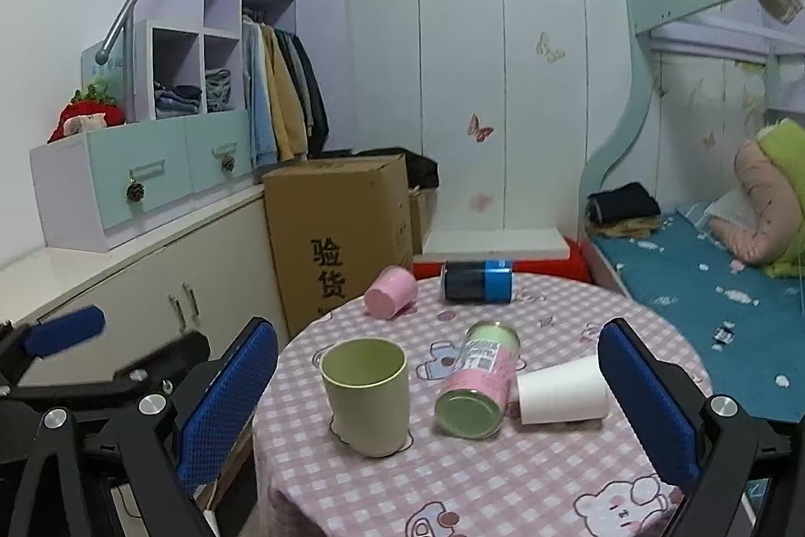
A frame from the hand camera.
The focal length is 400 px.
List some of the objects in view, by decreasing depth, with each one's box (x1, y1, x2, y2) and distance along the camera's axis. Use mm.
brown cardboard box: [409, 188, 437, 255]; 1776 mm
hanging clothes: [290, 34, 329, 157]; 1773 mm
black bag: [355, 147, 439, 189]; 1766 mm
black folded clothing: [587, 182, 661, 225]; 1640 mm
hanging clothes: [274, 29, 314, 137]; 1543 mm
hanging clothes: [261, 25, 308, 161]; 1466 mm
hanging clothes: [242, 18, 277, 168]; 1384 mm
brown cardboard box: [262, 157, 413, 336]; 1293 mm
black and blue can: [441, 260, 513, 304]; 620 mm
pink cup: [364, 265, 418, 320]; 611 mm
green cup: [320, 338, 409, 458]; 372 mm
pink and green can: [435, 321, 520, 439]; 346 mm
white cup: [517, 356, 610, 425]; 345 mm

